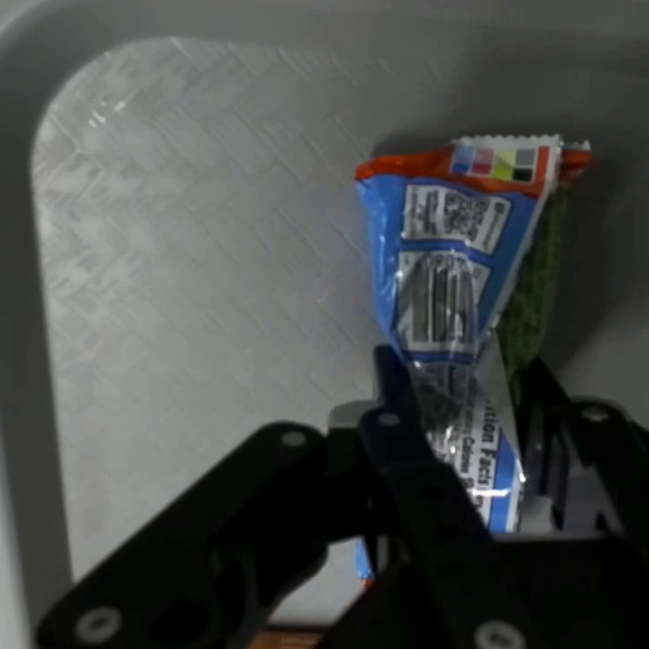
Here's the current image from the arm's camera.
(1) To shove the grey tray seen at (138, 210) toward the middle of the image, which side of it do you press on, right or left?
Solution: left
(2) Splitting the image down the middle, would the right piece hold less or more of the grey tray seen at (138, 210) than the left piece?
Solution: less
